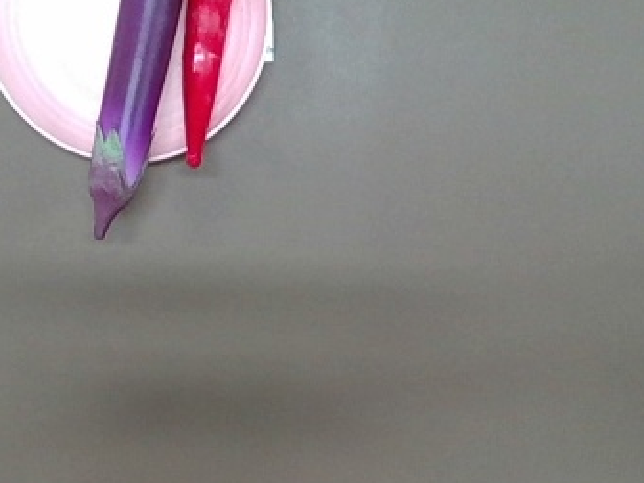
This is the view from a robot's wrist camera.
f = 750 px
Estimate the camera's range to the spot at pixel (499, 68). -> Estimated at 55.6 centimetres.
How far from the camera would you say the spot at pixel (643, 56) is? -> 56.7 centimetres from the camera.
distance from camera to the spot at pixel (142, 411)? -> Maybe 55.8 centimetres.
